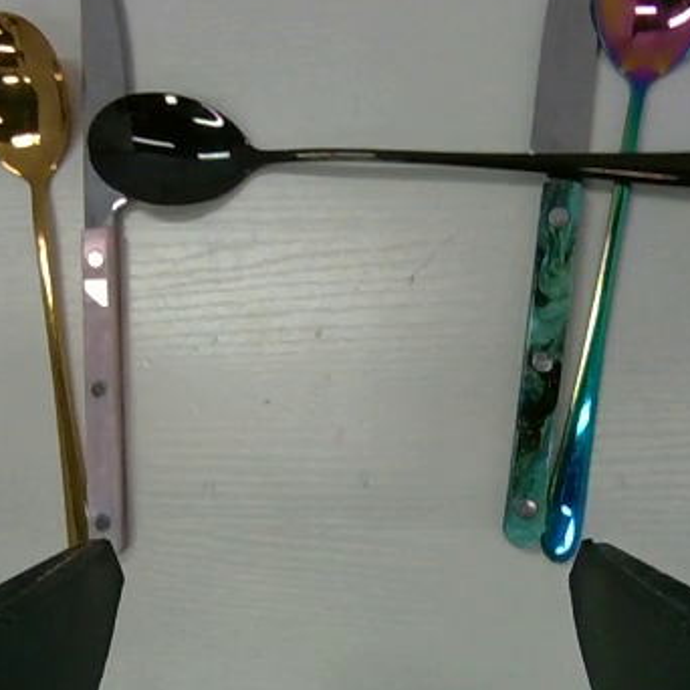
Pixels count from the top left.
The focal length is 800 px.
Drawing a vertical line through the iridescent spoon at pixel (654,13), how many of the black spoon at pixel (160,148) and the iridescent spoon at pixel (654,13) lie strictly to its left in the picture: none or one?

One.

Which vertical edge of the picture, right or left, is furthest from the iridescent spoon at pixel (654,13)?

Left.

Tearing strips off a print of this image starting at its top, which of the black spoon at pixel (160,148) or the iridescent spoon at pixel (654,13) is torn away first?

The iridescent spoon.

From the camera's view, if the gripper moved a little rightward, would the space between it and the black spoon at pixel (160,148) get larger or smaller?

Larger.

